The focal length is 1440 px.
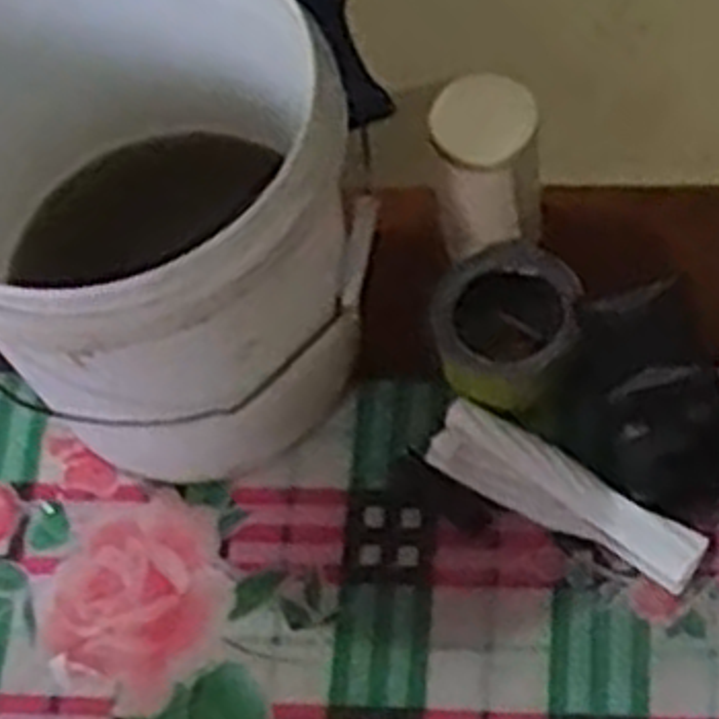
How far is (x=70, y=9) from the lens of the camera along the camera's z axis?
0.850m

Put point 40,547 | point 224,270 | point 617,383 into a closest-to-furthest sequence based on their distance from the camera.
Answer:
point 224,270 < point 617,383 < point 40,547

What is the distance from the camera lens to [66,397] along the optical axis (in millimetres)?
823

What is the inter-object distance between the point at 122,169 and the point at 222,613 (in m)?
0.291

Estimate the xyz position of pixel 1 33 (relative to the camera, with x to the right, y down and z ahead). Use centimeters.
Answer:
(-19.8, -18.0, 84.3)

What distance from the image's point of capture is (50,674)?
910mm

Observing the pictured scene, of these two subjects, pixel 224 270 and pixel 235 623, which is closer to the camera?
pixel 224 270

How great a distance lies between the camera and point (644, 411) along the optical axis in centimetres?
87.9

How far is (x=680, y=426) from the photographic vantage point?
0.901 m

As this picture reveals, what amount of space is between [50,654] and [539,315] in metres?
0.381

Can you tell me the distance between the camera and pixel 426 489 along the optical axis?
936 millimetres

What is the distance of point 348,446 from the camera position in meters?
0.970

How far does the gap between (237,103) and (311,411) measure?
21.1 cm

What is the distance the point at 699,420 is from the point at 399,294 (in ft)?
0.798

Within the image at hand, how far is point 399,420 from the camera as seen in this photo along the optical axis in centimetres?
96.4

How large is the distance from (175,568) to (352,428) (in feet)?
0.495

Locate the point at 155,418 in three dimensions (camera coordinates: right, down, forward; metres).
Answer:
(-0.119, 0.035, 0.854)

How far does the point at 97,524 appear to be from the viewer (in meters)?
0.953

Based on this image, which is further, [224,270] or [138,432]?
[138,432]

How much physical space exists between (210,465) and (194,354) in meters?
0.141

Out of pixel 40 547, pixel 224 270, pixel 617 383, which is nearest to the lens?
pixel 224 270

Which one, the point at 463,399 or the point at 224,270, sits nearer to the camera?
the point at 224,270

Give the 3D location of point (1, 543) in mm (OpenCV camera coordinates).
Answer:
(-232, 120, 945)
